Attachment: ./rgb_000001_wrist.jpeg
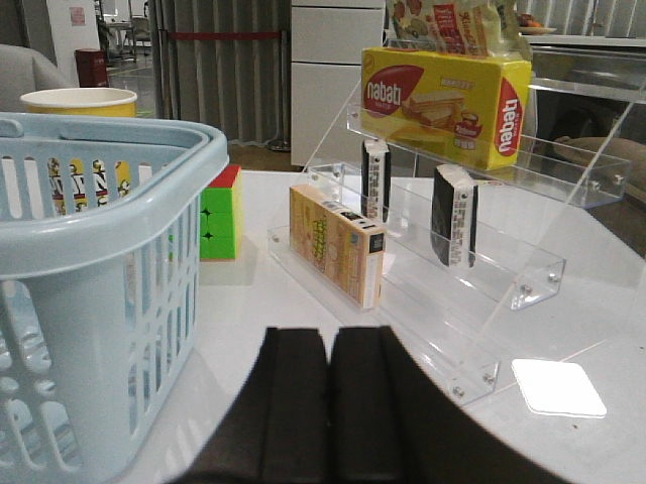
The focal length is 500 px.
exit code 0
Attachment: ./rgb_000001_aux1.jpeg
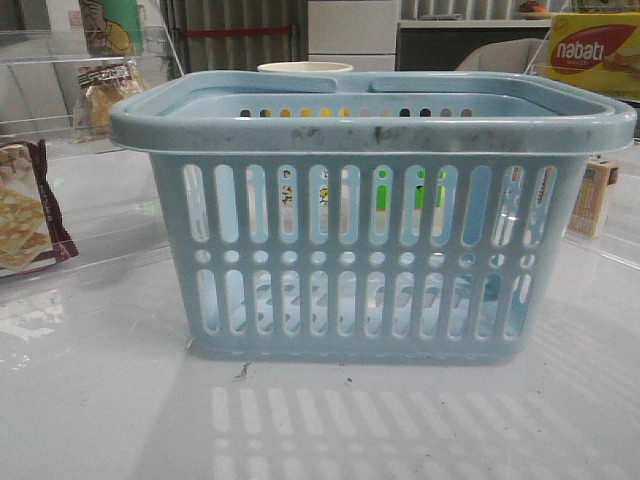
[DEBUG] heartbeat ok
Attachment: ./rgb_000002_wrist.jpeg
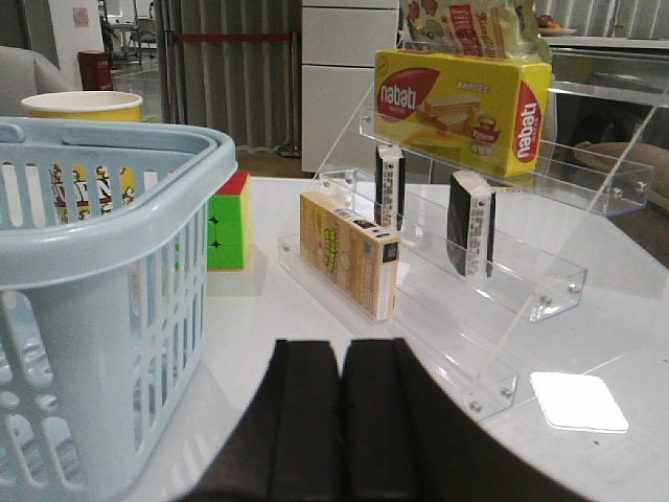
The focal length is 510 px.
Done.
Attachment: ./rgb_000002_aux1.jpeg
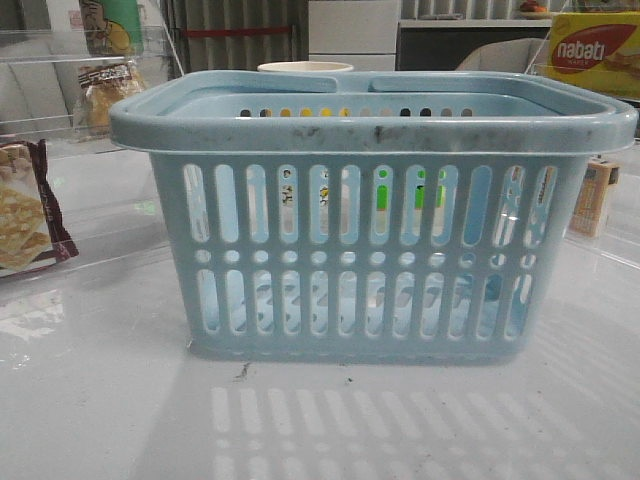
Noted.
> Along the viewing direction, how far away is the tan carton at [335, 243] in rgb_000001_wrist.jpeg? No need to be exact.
498 mm
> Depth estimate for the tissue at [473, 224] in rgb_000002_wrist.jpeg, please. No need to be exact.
395 mm
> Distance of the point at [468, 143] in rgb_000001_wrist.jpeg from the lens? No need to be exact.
446 mm
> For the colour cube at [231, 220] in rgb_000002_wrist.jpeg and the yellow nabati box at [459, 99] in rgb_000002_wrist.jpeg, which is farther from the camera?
the colour cube
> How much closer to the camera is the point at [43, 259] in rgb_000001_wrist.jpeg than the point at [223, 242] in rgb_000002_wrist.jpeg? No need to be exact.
367 mm
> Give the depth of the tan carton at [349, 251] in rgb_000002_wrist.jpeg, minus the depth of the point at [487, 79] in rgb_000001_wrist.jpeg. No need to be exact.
80 mm
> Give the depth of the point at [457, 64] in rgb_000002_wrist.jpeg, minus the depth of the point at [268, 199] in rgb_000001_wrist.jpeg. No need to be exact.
-324 mm
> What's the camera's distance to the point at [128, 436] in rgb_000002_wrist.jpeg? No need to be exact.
288 mm
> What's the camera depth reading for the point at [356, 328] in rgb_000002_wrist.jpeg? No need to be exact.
479 mm
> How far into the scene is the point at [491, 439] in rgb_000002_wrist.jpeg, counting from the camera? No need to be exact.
79 mm
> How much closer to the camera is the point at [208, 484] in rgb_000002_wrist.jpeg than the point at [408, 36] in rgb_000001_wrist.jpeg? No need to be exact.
484 mm
